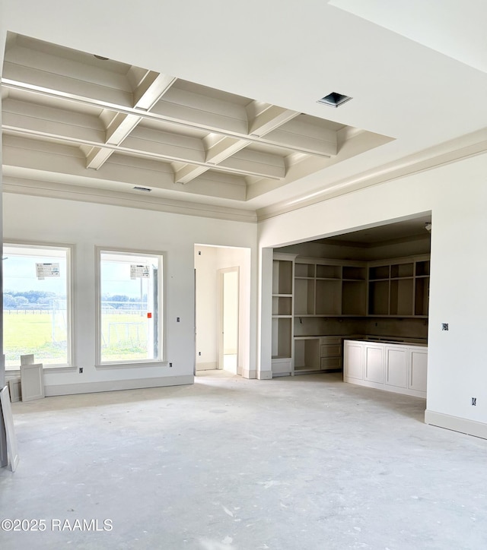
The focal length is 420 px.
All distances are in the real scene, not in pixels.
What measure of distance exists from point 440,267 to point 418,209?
0.77 meters

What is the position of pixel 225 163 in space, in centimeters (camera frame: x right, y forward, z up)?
(-25, 593, 156)

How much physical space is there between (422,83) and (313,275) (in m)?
6.23

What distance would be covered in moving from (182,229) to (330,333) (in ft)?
14.1

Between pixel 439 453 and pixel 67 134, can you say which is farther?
pixel 67 134

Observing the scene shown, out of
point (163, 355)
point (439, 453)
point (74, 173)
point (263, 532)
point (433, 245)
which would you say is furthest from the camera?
point (163, 355)

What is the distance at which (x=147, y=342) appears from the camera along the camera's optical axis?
23.9ft

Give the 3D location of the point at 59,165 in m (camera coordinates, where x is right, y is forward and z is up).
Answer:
(-2.63, 6.08, 1.56)

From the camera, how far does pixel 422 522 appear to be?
9.10 ft

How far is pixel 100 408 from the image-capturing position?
566cm

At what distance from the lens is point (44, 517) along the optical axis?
110 inches

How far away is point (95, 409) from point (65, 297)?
194 centimetres

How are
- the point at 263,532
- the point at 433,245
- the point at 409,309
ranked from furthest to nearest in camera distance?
the point at 409,309 > the point at 433,245 > the point at 263,532

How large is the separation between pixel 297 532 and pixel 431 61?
11.3 feet

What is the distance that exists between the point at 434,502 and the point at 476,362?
198 cm

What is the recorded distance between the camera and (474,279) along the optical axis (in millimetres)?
4594

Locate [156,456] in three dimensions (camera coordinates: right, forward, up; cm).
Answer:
(-80, 389, -167)

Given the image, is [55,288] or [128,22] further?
[55,288]

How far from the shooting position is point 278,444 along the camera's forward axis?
427 cm

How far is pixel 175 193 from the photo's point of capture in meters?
7.00

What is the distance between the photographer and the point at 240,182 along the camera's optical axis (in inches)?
290

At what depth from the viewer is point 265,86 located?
362 centimetres
